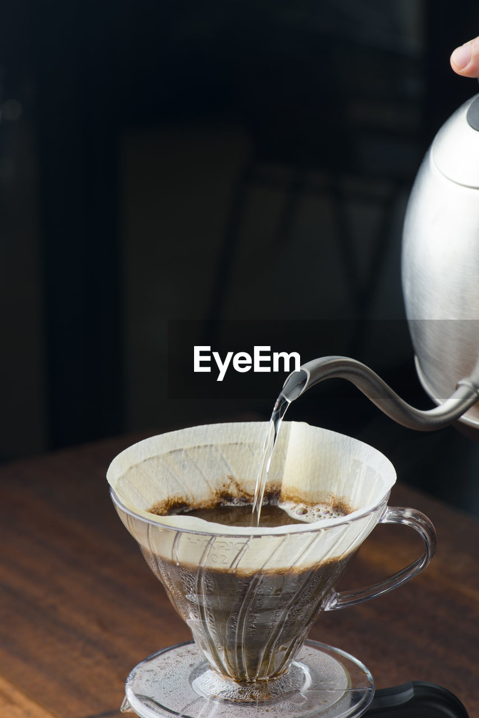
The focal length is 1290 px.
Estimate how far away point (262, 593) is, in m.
0.491
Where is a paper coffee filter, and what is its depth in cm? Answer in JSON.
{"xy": [238, 469], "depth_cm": 54.9}
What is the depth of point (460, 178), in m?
0.539
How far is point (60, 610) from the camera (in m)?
0.666
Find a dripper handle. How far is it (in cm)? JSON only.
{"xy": [404, 573], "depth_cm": 52.9}
